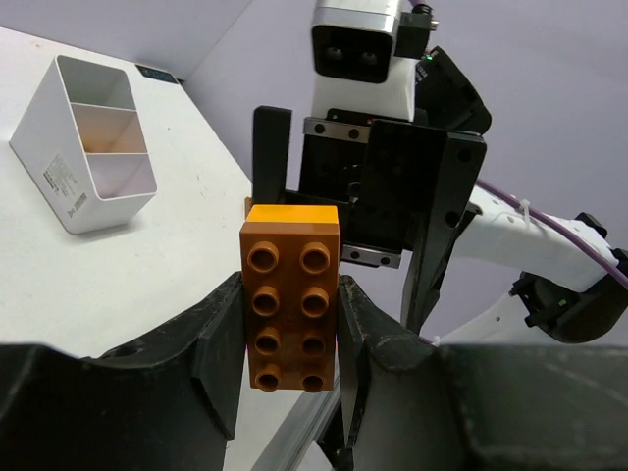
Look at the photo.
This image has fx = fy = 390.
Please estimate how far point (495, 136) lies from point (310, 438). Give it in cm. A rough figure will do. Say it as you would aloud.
sixty-two centimetres
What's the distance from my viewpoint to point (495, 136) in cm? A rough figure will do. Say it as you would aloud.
seventy-three centimetres
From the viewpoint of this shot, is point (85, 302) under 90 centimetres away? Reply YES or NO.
YES
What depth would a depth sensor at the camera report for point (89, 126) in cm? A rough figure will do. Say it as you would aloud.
forty-five centimetres
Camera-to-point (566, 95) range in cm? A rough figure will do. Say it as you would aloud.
sixty-seven centimetres
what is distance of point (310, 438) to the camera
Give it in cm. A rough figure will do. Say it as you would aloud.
fifty-five centimetres
